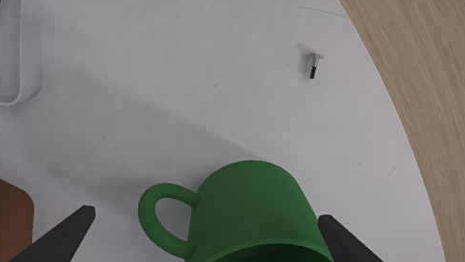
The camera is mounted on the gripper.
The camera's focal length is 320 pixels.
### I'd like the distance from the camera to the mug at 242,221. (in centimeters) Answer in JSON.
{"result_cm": 15}

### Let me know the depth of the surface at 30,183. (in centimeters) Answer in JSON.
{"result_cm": 23}

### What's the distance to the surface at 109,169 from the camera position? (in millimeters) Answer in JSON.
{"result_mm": 227}

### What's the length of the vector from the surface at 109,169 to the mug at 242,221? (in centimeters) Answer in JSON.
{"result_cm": 12}

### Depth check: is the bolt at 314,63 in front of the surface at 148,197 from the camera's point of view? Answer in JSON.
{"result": false}

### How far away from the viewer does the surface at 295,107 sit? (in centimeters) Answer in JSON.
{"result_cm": 22}

